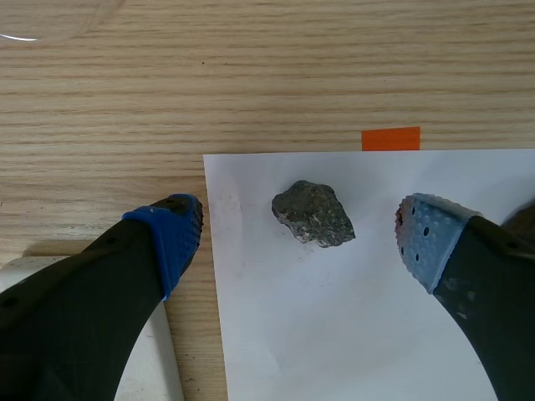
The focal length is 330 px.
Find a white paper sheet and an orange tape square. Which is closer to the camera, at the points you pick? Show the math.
White paper sheet: pixel (333, 323), depth ≈ 14.6 cm
Orange tape square: pixel (393, 138), depth ≈ 11.5 cm
Compare the depths: 11.5 < 14.6
Closer to the camera: orange tape square
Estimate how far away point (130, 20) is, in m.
0.10
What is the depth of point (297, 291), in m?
0.14
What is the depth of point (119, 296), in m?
0.08
